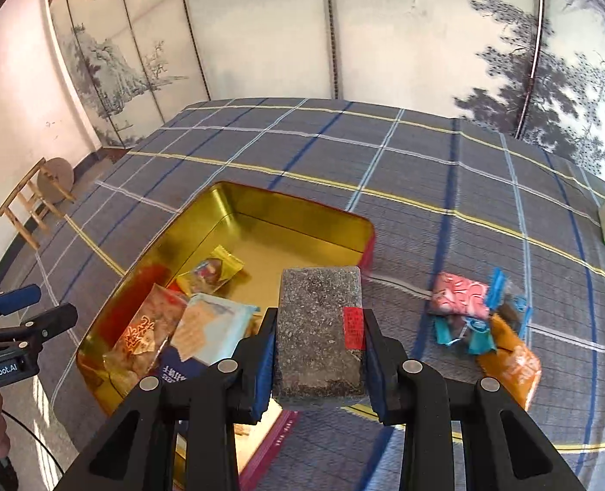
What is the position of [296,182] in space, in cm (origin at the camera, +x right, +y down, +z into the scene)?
(-0.8, -7.8, 32.4)

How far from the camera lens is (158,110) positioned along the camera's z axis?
1.095 meters

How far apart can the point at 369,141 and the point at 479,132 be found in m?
0.227

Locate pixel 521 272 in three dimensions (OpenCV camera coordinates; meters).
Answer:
(0.218, 0.027, 0.199)

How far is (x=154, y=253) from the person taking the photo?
221 mm

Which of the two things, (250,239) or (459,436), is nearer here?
(459,436)

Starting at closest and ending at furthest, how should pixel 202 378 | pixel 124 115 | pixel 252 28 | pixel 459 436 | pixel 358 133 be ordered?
pixel 202 378 < pixel 459 436 < pixel 358 133 < pixel 252 28 < pixel 124 115

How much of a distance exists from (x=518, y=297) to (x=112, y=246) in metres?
0.468

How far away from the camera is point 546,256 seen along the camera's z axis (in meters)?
0.201

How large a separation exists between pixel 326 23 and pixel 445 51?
11.75 inches

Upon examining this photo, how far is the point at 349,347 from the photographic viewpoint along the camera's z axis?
0.096 meters

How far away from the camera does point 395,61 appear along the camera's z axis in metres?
0.496

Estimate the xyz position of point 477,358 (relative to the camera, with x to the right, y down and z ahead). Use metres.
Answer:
(0.133, 0.088, 0.158)

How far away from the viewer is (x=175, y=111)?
102.1 centimetres

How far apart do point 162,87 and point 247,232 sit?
3.731 feet

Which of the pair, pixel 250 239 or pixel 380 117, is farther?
pixel 380 117

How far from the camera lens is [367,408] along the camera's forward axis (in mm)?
157

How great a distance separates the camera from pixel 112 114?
3.890 ft

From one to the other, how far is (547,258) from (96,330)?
45.5cm

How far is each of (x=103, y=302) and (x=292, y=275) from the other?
273 millimetres

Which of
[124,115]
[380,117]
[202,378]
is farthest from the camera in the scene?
[124,115]

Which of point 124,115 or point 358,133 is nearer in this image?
point 358,133

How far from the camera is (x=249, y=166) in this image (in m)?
0.364
